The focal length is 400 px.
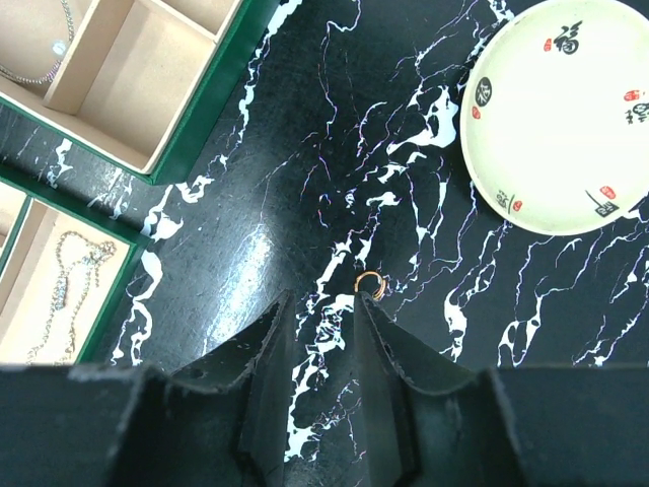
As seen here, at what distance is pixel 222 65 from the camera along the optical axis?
0.209 metres

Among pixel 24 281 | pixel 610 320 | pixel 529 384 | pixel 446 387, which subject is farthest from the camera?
pixel 610 320

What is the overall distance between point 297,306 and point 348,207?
79 millimetres

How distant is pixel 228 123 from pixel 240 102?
0.015m

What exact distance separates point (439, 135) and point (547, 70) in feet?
0.273

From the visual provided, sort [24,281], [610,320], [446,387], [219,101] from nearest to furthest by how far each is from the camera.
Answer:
[446,387] → [219,101] → [24,281] → [610,320]

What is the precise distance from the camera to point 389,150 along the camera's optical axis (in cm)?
27.0

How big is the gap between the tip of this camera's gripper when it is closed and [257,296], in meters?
0.141

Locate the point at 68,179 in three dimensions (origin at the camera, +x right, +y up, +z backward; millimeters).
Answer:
(-170, 45, -256)

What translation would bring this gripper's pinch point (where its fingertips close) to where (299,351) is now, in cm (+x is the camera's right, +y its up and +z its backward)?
(-1.9, -5.6, -14.1)

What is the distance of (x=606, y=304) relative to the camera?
11.96 inches

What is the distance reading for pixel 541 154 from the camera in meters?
0.274

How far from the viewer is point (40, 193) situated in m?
0.239

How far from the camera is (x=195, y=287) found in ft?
0.905

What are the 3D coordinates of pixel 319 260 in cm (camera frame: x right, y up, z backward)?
(-0.6, -0.9, -27.9)

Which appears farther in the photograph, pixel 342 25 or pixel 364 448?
pixel 364 448

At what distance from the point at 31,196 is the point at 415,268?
24.9 cm

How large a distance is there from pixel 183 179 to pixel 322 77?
11.2 cm

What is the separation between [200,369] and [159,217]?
21.3 cm

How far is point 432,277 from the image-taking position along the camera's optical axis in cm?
28.8

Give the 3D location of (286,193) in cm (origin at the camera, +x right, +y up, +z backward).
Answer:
(-2.8, 3.7, -26.9)

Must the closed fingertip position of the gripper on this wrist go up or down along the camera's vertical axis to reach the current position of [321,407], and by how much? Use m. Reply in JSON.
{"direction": "down", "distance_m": 0.101}

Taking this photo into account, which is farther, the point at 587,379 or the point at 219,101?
the point at 219,101

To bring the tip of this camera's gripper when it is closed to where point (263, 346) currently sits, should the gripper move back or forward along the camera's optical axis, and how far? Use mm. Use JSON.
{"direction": "back", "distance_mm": 57}

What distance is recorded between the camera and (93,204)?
26.1 cm

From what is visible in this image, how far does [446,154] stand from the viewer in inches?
10.77

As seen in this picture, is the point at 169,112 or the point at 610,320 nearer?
the point at 169,112
